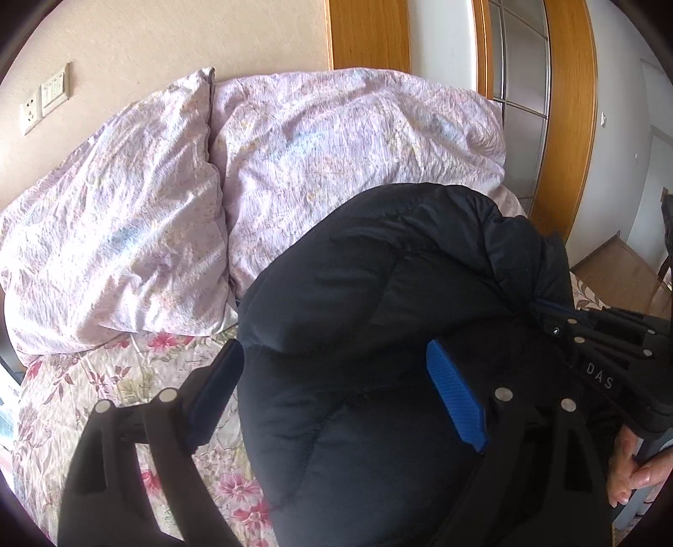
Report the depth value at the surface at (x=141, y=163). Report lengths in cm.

about 24.7 cm

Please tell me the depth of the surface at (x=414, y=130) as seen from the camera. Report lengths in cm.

about 30.9 cm

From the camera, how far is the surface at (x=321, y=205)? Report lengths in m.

about 0.315 m

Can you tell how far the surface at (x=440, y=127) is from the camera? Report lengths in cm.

about 34.3 cm

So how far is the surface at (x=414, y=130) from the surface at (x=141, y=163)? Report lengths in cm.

about 37.4 cm

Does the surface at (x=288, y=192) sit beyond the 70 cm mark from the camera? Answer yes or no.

no

